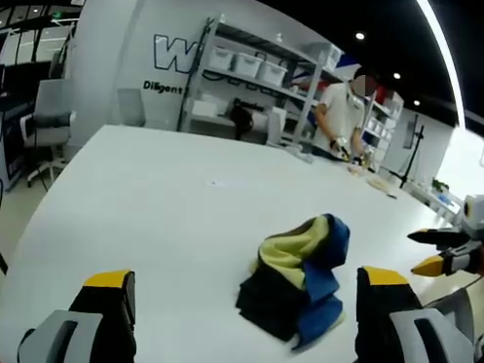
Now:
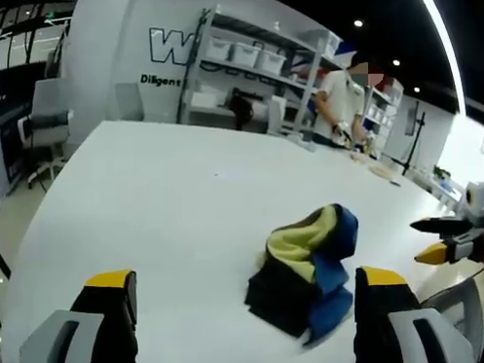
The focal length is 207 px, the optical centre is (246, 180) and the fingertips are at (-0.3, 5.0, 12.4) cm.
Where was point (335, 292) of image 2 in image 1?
[324, 300]
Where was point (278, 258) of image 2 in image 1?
[269, 264]
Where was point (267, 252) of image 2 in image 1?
[259, 259]
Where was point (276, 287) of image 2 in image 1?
[267, 293]
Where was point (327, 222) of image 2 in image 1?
[319, 231]
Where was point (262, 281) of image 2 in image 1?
[254, 286]
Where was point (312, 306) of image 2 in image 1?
[300, 312]
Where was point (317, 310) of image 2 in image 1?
[306, 317]
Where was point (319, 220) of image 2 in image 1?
[311, 229]
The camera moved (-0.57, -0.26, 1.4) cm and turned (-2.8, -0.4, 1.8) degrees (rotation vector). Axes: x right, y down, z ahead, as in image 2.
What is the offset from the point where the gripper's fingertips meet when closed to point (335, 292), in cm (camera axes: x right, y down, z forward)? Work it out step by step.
In image 1: (324, 300)
Lens distortion: too large to triangulate
Depth by eye ≈ 27.4 cm
Right of the camera ≈ 14.2 cm
Down from the camera ≈ 18.0 cm
From the fingertips = (right, down, depth) − fingertips = (14.2, 18.0, 27.4) − (-0.3, 5.0, 12.4) = (14.5, 13.0, 15.0) cm
Between the fingers? no
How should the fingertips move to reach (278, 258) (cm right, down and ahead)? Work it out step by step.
In image 1: (269, 264)
Lens distortion: small
With the camera's turn undone = (269, 264) rotated by (2.8, 0.4, -1.8) degrees = (272, 252)
Shift in x = 272 − 278 = -6 px, too small to triangulate
Depth by eye ≈ 29.7 cm
Right of the camera ≈ 4.7 cm
Down from the camera ≈ 11.9 cm
From the fingertips = (right, down, depth) − fingertips = (4.7, 11.9, 29.7) − (-0.3, 5.0, 12.4) = (5.0, 6.9, 17.3) cm
Between the fingers? no
